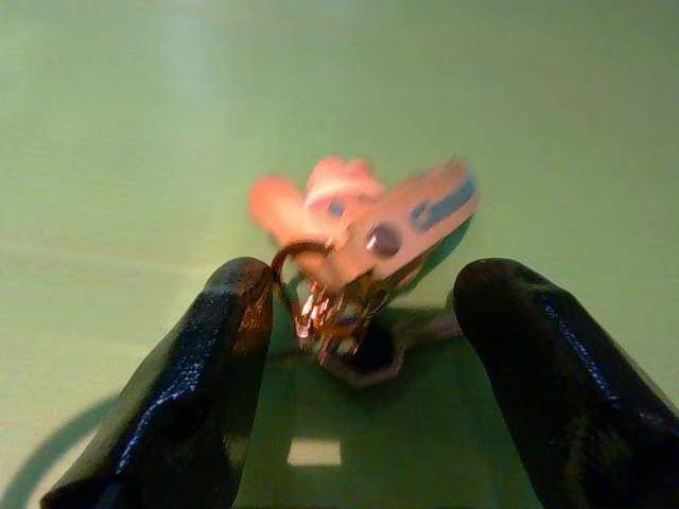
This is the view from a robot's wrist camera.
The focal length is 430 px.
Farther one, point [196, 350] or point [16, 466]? Point [16, 466].
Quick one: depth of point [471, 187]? About 110 mm.
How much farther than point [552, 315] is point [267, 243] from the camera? About 46 mm.
